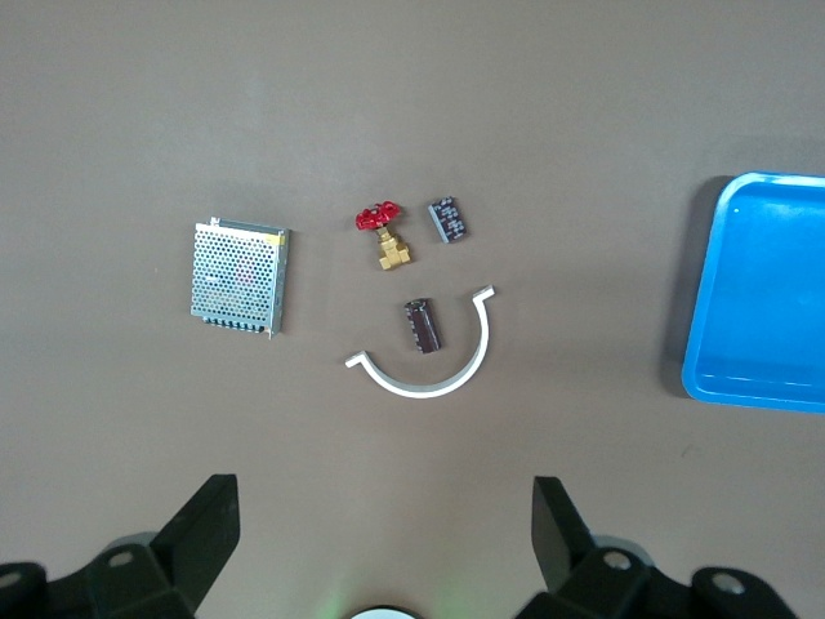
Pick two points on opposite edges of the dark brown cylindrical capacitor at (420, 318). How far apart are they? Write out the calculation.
Physical size ≈ 6.6 cm
Edges: (416, 299), (429, 353)
Size in pixels = sqrt((429 - 416)^2 + (353 - 299)^2) = 56 px
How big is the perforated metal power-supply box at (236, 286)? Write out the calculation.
Physical size ≈ 12.5 cm
Edges: (233, 328), (243, 223)
Size in pixels = sqrt((243 - 233)^2 + (328 - 223)^2) = 105 px
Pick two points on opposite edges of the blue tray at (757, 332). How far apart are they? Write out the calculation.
Physical size ≈ 26.5 cm
Edges: (753, 173), (753, 405)
Size in pixels = 405 - 173 = 232 px
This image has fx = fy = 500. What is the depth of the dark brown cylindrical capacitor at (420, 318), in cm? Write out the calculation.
Distance from the camera = focal length * physical size / size in pixels = 500 * 6.6 / 56 = 58.9 cm
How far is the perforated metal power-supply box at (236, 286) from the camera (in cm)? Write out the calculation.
Distance from the camera = focal length * physical size / size in pixels = 500 * 12.5 / 105 = 59.5 cm
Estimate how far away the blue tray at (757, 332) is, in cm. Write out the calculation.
Distance from the camera = focal length * physical size / size in pixels = 500 * 26.5 / 232 = 57.1 cm
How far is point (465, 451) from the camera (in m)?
0.649
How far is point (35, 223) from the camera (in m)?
0.618
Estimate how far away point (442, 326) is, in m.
0.616
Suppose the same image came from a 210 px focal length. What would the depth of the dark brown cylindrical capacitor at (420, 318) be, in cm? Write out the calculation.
Distance from the camera = focal length * physical size / size in pixels = 210 * 6.6 / 56 = 24.8 cm
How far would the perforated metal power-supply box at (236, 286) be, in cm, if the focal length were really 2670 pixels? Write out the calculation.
Distance from the camera = focal length * physical size / size in pixels = 2670 * 12.5 / 105 = 317.9 cm
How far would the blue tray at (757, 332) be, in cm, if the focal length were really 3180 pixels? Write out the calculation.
Distance from the camera = focal length * physical size / size in pixels = 3180 * 26.5 / 232 = 363.2 cm
